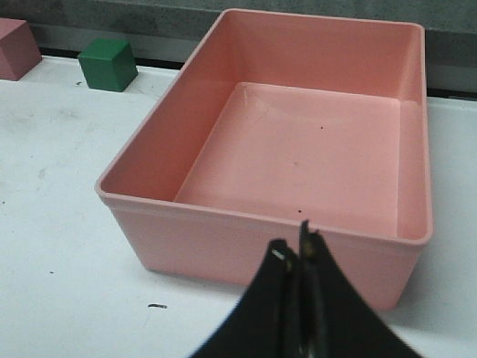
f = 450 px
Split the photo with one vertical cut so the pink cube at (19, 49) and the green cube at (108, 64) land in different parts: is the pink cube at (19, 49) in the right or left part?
left
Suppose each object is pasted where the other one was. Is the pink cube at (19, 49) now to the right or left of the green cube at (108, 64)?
right
